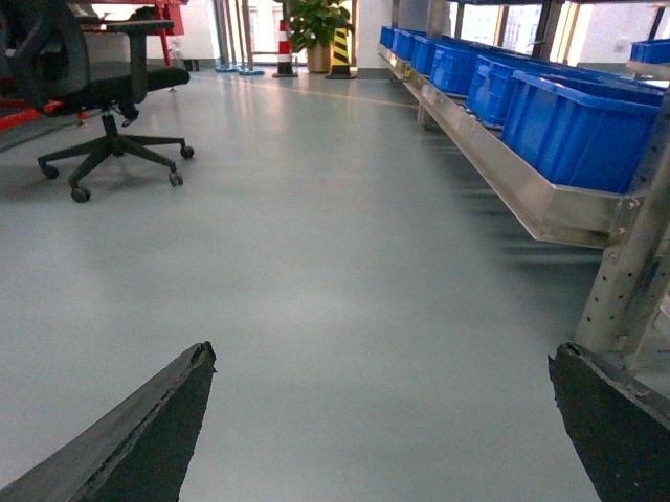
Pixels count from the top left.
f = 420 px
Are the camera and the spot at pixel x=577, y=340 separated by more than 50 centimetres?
yes
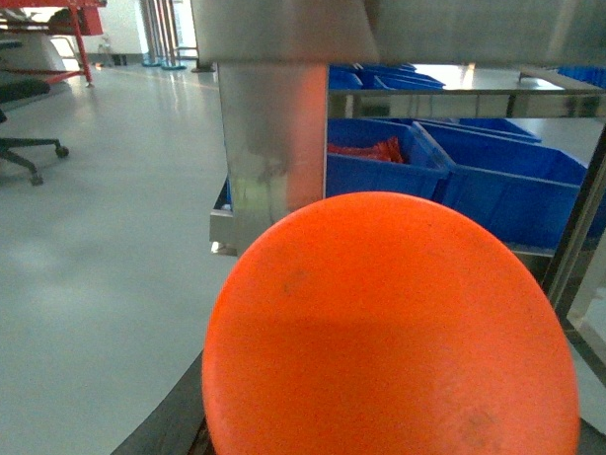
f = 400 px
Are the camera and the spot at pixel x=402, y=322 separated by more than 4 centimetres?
yes
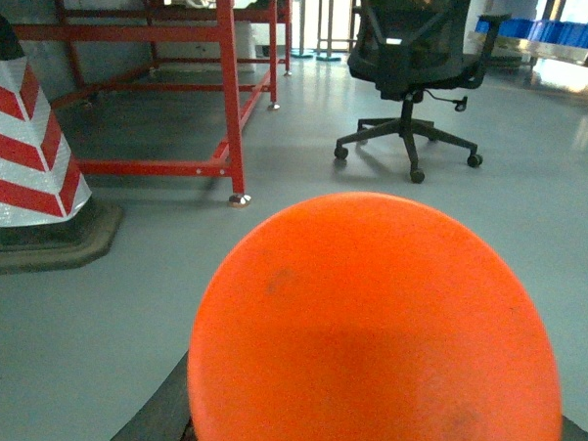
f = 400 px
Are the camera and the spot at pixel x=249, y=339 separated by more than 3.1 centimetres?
yes
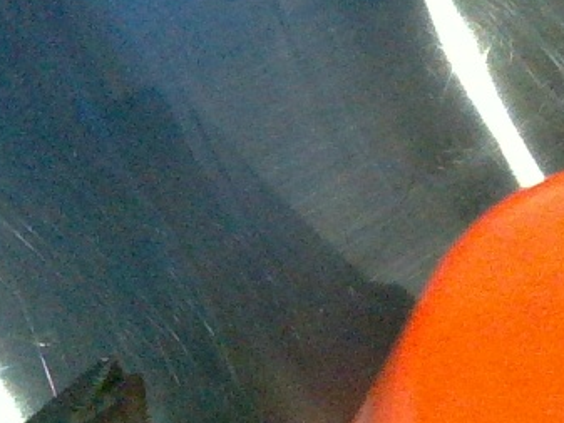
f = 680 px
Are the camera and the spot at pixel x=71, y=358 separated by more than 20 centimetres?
no
